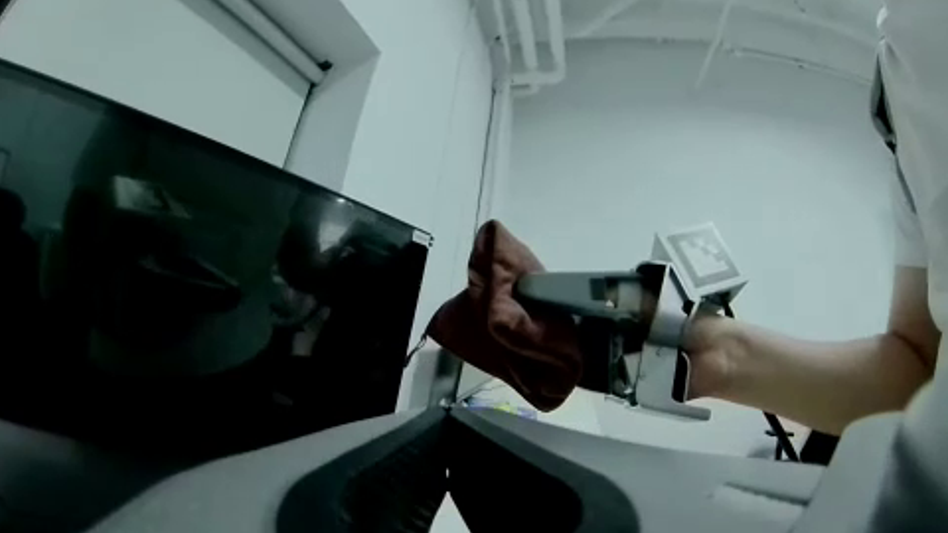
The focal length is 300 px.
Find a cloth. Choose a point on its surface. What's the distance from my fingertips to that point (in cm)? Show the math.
Where the fingertips would meet: pixel (464, 399), depth: about 11.0 cm
Cloth: pixel (522, 348), depth: about 23.5 cm
Ahead = object depth - fingertip depth = 23.5 - 11.0 = 12.5 cm
Right of the fingertips: about 5.6 cm
Down from the fingertips: about 1.7 cm
Total distance = sqrt(ahead^2 + right^2 + down^2) = sqrt(12.5^2 + 5.6^2 + 1.7^2) = 13.8 cm
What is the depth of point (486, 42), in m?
1.673
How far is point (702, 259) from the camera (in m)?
0.197
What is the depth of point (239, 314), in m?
0.160
